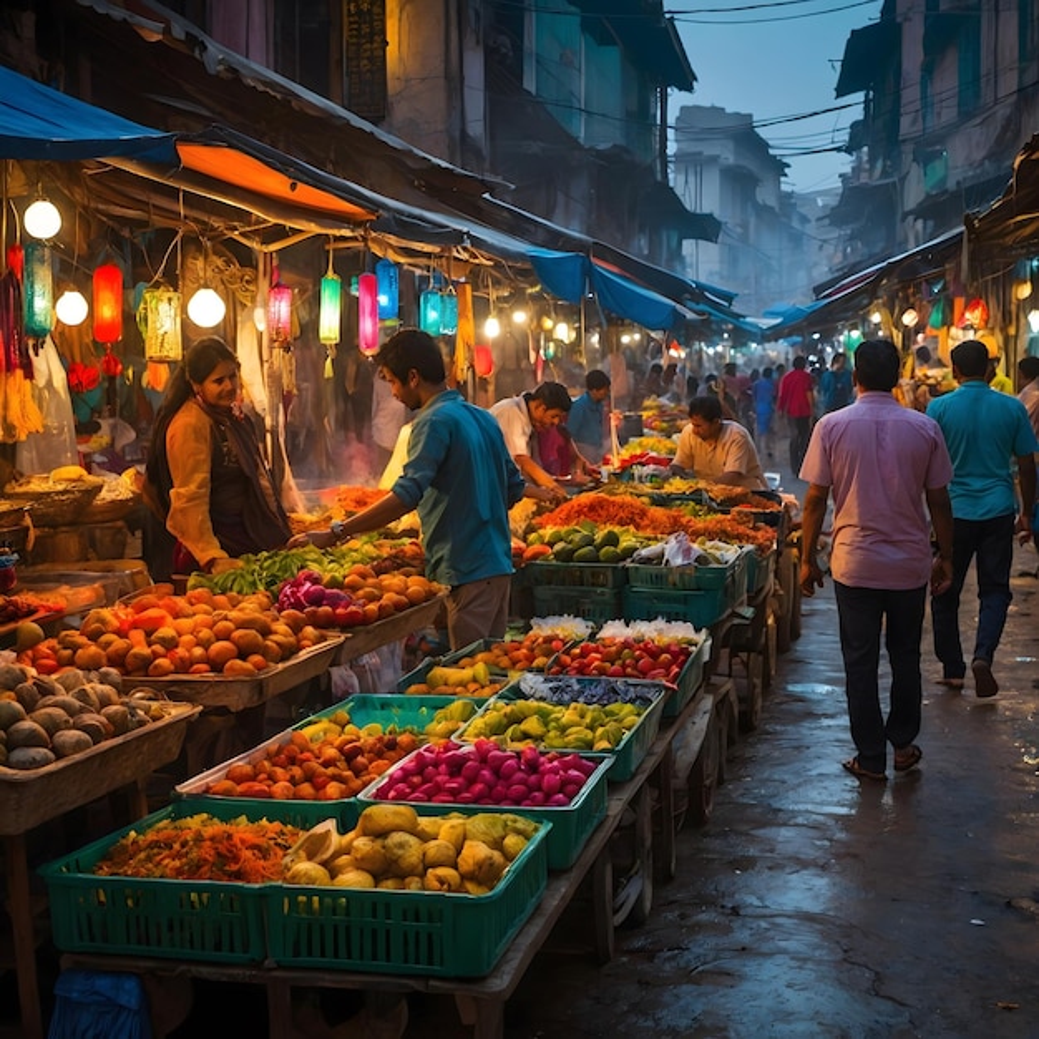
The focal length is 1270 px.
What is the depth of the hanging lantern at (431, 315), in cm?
1085.9
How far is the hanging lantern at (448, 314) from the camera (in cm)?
1101.6
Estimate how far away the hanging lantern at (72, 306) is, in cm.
735.5
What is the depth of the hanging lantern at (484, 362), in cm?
1271.1
